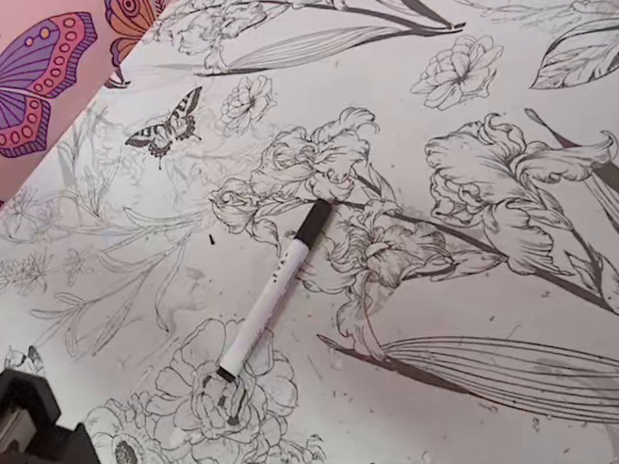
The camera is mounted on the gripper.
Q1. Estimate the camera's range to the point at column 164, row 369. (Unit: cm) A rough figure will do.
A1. roughly 46 cm

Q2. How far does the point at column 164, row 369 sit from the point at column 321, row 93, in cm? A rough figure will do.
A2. roughly 24 cm

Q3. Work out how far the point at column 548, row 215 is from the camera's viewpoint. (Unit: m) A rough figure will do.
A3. roughly 0.42 m

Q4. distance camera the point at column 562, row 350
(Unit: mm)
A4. roughly 377 mm

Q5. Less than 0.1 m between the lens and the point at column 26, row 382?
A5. nope

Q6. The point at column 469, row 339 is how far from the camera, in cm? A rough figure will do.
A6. roughly 40 cm

